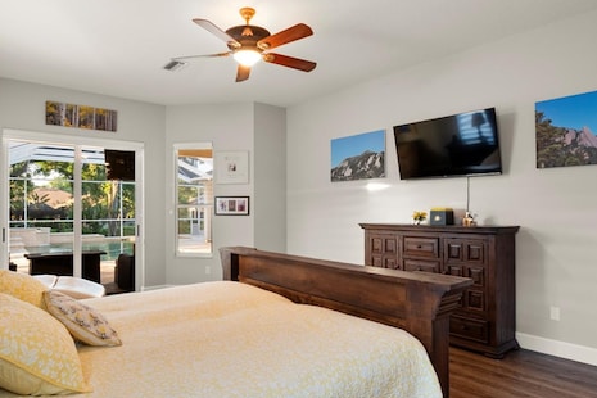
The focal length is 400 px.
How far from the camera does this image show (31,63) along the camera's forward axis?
413 centimetres

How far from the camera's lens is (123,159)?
568 cm

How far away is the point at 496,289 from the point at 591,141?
1408 millimetres

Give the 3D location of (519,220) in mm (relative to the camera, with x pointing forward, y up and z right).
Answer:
(3819, -195, 1998)

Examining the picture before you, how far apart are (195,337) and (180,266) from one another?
4277 millimetres

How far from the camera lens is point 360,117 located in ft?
17.1

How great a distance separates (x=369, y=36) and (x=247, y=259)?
233 cm

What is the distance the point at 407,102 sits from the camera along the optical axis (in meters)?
4.68

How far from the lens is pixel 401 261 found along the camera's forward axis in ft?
13.6

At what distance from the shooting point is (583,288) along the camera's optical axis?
3.47 metres

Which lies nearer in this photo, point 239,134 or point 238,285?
point 238,285

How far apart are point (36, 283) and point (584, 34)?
4.41 m

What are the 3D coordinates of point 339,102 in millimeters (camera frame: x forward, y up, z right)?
(5486, 1309, 539)

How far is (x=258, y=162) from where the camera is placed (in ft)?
19.5

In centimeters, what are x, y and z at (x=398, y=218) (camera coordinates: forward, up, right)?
(476, -23, 115)

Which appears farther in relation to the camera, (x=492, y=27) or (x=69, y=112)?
(x=69, y=112)

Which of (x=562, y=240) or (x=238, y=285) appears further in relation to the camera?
(x=562, y=240)

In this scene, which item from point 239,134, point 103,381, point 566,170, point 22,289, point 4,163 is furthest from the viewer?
point 239,134

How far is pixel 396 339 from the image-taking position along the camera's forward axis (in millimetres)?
1838

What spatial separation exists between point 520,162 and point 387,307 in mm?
2485

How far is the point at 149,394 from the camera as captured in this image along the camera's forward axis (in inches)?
50.2

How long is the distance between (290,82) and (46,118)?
3176 millimetres

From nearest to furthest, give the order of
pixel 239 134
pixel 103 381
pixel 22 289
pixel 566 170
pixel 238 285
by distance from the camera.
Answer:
pixel 103 381 < pixel 22 289 < pixel 238 285 < pixel 566 170 < pixel 239 134
